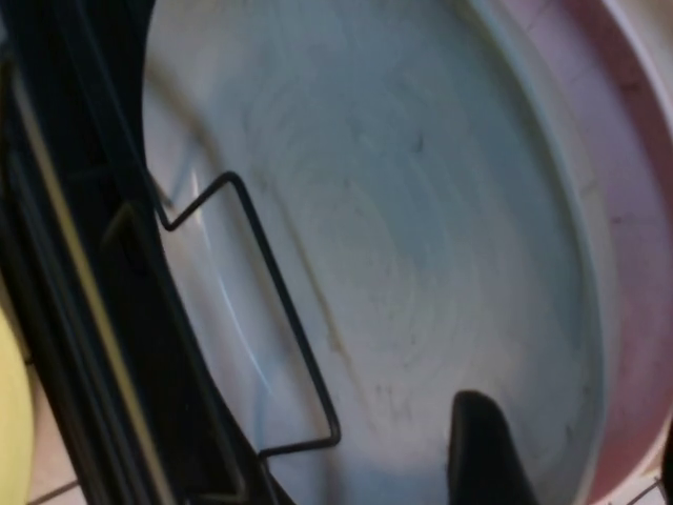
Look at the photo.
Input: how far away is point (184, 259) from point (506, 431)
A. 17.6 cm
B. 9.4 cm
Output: A
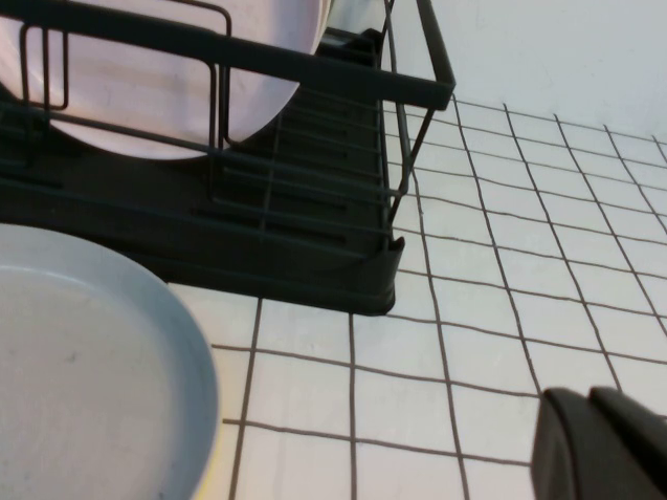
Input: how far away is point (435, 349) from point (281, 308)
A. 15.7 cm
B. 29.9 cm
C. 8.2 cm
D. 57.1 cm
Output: C
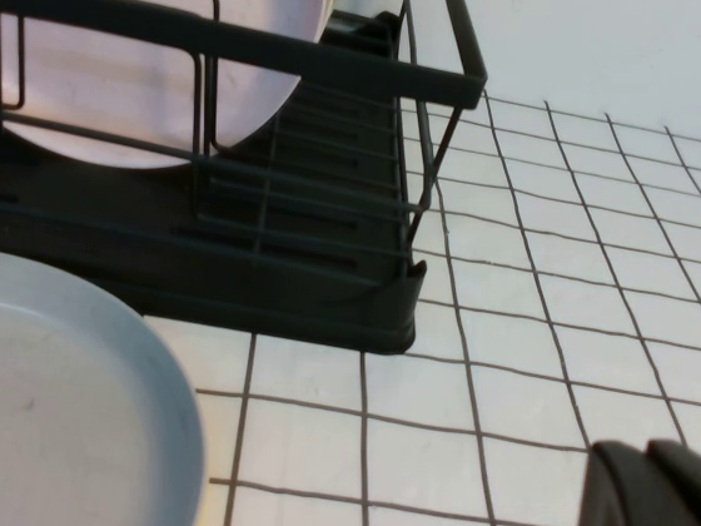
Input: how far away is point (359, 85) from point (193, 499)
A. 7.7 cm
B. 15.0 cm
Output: B
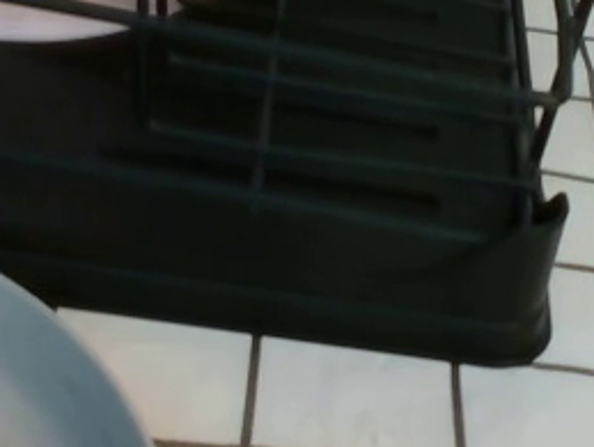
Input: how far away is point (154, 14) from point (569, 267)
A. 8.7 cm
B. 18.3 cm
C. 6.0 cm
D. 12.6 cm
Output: D
